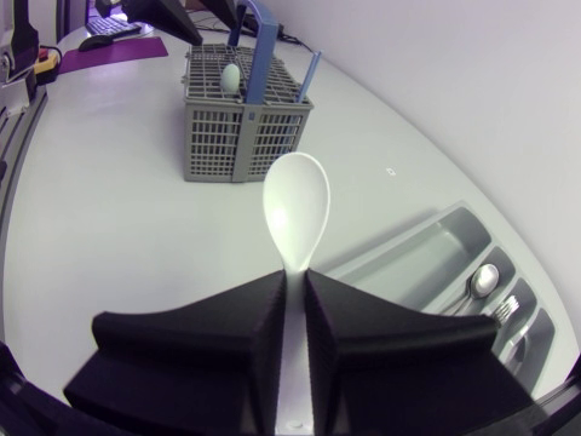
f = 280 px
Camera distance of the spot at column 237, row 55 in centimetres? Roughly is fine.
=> Somewhere near 37 centimetres.
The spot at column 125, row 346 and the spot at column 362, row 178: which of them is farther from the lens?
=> The spot at column 362, row 178, I'd say.
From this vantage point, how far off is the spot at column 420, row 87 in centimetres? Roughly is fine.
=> About 63 centimetres.
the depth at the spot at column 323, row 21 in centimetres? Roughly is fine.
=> The spot at column 323, row 21 sits about 84 centimetres away.
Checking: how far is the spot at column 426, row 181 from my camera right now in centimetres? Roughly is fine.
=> 50 centimetres or so.
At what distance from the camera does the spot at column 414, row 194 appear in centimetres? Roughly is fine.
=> About 45 centimetres from the camera.
